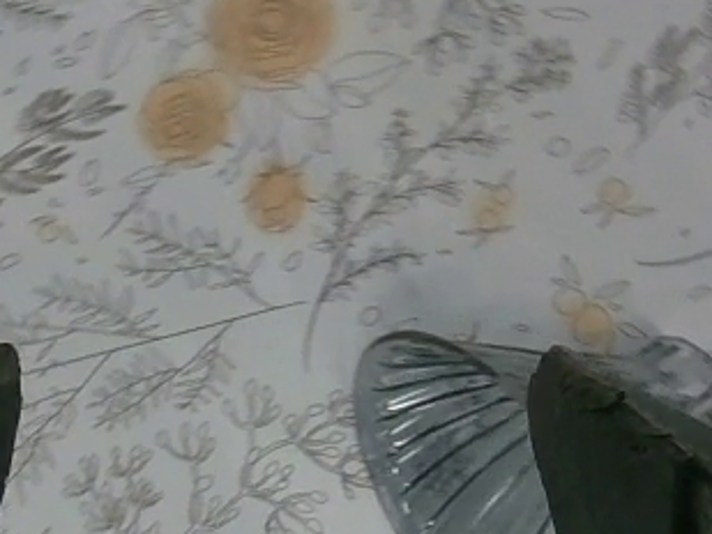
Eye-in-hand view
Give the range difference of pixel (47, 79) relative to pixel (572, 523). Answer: Approximately 14.9 cm.
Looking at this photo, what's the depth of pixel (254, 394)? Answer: Approximately 28.8 cm.
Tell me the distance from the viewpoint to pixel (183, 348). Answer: Approximately 28.7 cm.
